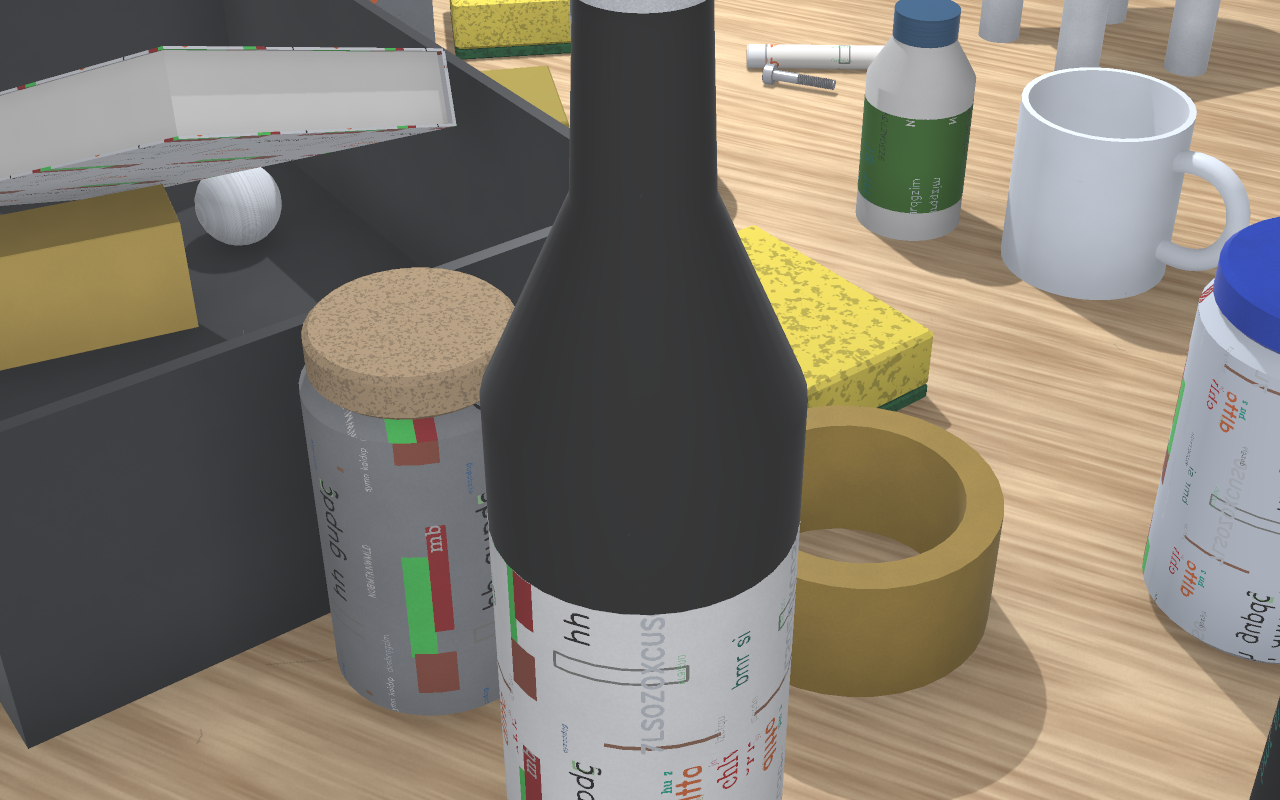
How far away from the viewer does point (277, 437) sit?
55.9cm

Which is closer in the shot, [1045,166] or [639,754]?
[639,754]

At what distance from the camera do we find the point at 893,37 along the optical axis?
31.15 inches

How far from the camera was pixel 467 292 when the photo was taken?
52.7 centimetres

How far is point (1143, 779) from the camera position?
54.6 centimetres

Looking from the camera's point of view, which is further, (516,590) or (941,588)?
(941,588)

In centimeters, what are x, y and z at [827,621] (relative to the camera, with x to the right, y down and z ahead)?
(6.1, 7.2, 55.8)

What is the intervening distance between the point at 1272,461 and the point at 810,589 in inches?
5.90

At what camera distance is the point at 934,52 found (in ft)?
2.558

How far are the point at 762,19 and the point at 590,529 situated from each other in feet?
2.364

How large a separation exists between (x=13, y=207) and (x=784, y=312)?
1.303 feet

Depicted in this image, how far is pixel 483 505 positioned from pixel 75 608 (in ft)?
0.450

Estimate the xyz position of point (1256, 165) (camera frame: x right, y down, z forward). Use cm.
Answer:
(31.8, -12.1, 88.7)

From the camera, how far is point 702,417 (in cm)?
36.7

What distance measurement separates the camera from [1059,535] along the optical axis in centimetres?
64.4

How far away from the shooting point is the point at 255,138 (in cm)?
60.2

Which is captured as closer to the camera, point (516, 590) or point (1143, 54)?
point (516, 590)

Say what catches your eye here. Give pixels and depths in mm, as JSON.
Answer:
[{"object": "bolt", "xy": [794, 78], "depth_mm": 958}]
